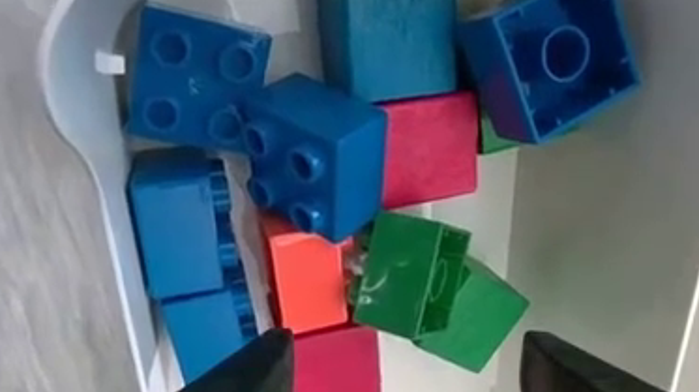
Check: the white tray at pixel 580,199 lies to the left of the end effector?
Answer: No
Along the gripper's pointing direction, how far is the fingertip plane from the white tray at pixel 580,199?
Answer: ~3.3 inches
